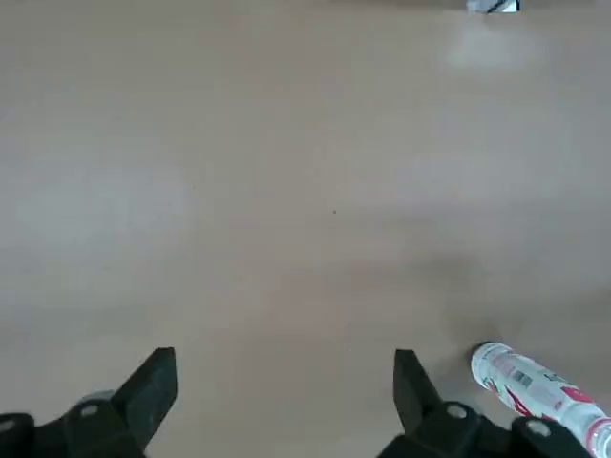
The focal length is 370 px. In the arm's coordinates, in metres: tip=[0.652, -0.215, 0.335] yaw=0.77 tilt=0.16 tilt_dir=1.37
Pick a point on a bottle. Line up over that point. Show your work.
Bottle: at (527, 386)
Where the gripper would land: (270, 263)
Offset right in the picture ~ 0.298 m
Offset up in the picture ~ -0.141 m
Picture right, in the arm's axes = (cos(yaw), sin(yaw)) = (cos(0.77), sin(0.77)) = (0.718, 0.696)
Picture up, in the arm's axes = (-sin(yaw), cos(yaw)) = (-0.696, 0.718)
Move = offset right * picture right + offset up * picture up = 0.298 * (0.718, 0.696) + (-0.141) * (-0.696, 0.718) = (0.312, 0.106) m
New position = tip + move = (0.652, -0.215) + (0.312, 0.106) = (0.964, -0.109) m
Length of the move = sqrt(0.312**2 + 0.106**2) = 0.330 m
Lined up to begin with (within 0.02 m)? 0.330 >= 0.02, so no
